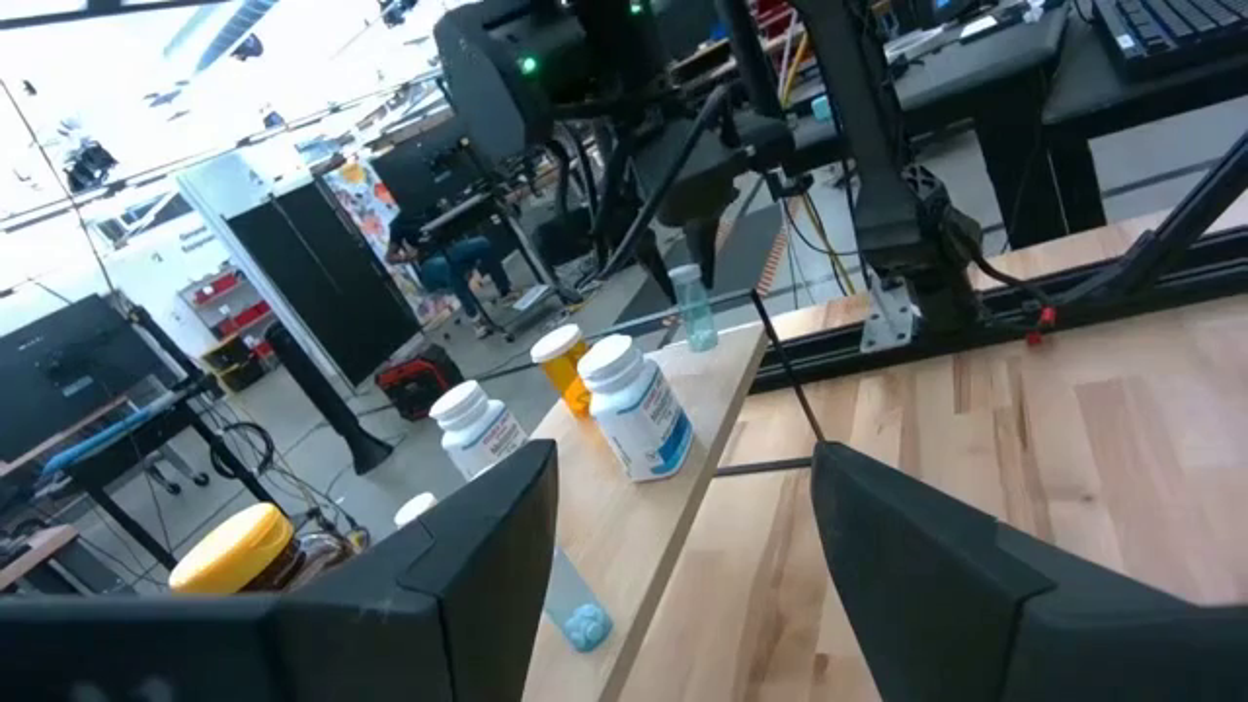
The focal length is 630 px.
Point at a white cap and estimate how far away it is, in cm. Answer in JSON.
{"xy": [560, 340], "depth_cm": 50.8}
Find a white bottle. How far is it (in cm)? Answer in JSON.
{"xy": [634, 408], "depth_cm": 36.8}
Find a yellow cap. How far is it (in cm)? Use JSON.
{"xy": [240, 546], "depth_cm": 25.2}
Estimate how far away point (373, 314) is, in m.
5.050
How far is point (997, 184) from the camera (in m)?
0.904
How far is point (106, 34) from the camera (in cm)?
416.7
